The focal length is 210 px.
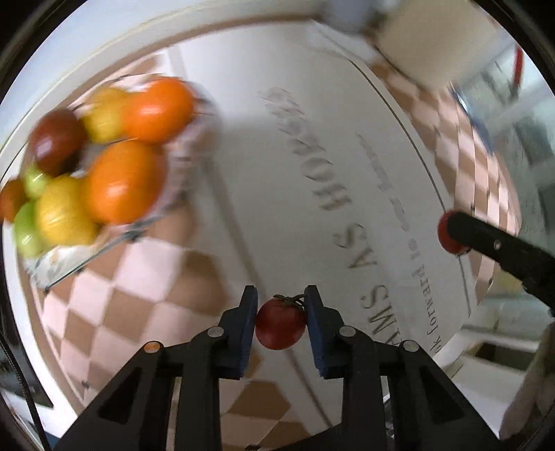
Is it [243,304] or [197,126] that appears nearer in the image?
[243,304]

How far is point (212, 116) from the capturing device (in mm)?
142

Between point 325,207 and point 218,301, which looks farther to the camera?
point 325,207

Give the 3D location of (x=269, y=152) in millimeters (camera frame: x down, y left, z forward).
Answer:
(-72, 8, 176)

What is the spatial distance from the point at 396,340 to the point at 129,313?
24.9 cm

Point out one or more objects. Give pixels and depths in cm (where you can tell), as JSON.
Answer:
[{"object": "small red tomato", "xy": [280, 324], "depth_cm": 10.3}, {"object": "dark red apple", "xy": [56, 140]}, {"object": "glass plate", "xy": [194, 162]}]

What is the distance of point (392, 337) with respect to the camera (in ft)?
0.551

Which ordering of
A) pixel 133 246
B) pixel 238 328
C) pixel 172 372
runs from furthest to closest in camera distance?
pixel 133 246 > pixel 238 328 > pixel 172 372

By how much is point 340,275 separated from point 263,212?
0.081 metres

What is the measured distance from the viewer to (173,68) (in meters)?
0.178

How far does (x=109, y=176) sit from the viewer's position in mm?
100

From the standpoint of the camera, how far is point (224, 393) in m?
0.144

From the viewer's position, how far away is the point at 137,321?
143 mm

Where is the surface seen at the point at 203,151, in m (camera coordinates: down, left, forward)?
(-0.062, 0.056, 0.142)

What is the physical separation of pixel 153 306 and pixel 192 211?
8.7cm

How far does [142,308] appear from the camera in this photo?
14.5 centimetres

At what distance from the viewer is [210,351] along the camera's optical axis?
0.214 feet

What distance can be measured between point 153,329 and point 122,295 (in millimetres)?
41
